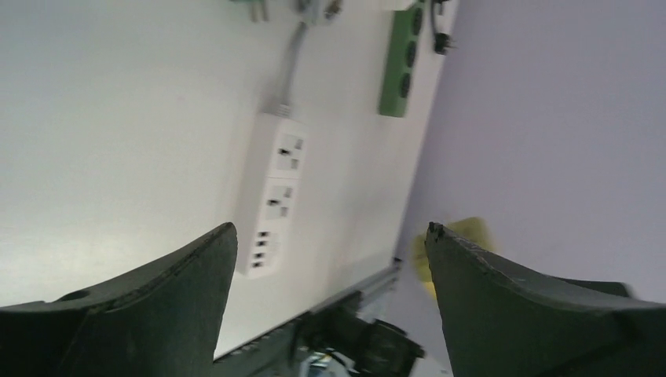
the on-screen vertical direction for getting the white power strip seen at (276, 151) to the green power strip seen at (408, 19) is up
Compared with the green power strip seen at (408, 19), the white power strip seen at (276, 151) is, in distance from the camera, closer.
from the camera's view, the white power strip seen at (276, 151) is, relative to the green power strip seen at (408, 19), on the left.
